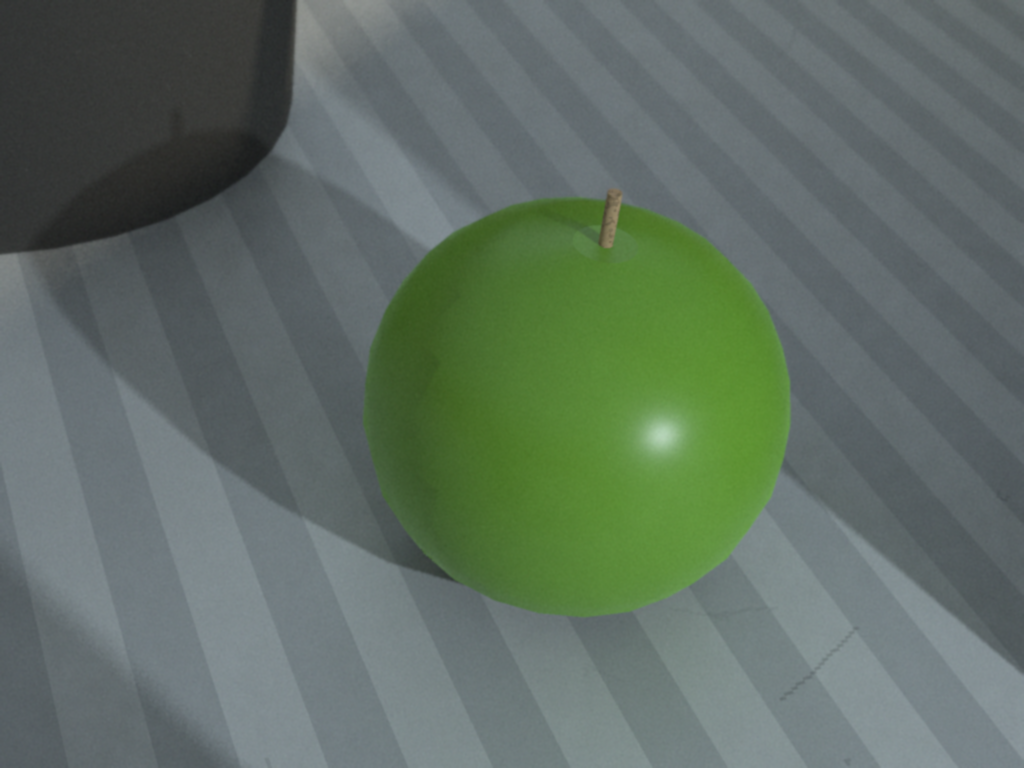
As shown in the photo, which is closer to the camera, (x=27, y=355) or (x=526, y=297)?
(x=526, y=297)

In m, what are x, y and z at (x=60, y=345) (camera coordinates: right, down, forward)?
(-0.099, -0.008, 0.315)

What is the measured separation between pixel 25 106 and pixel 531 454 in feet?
0.520

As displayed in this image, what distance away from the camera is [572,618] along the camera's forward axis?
0.271 metres

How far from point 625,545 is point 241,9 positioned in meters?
0.179

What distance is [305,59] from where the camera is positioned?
1.405 ft

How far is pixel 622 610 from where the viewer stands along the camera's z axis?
25.4 centimetres

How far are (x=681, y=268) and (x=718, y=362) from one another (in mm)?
18

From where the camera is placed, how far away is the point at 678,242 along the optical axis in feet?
0.811

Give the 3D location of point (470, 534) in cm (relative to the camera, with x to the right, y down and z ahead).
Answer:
(-0.7, 2.5, 23.7)

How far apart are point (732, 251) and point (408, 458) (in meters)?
0.161

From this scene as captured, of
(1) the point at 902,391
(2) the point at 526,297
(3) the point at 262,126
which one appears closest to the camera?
(2) the point at 526,297

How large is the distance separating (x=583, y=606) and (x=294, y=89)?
221 millimetres

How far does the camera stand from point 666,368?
228 mm

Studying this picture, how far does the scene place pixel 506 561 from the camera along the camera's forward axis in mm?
238

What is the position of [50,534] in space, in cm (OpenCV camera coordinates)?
(-8.8, 2.9, 27.3)

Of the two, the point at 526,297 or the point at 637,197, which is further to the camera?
the point at 637,197

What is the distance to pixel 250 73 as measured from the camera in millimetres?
357

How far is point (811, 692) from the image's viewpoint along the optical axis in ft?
0.866

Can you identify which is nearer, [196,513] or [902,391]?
[196,513]

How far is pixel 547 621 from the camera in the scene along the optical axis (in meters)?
0.270

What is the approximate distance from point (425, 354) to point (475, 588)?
45 mm

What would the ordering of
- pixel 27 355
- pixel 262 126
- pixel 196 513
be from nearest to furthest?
pixel 196 513 → pixel 27 355 → pixel 262 126
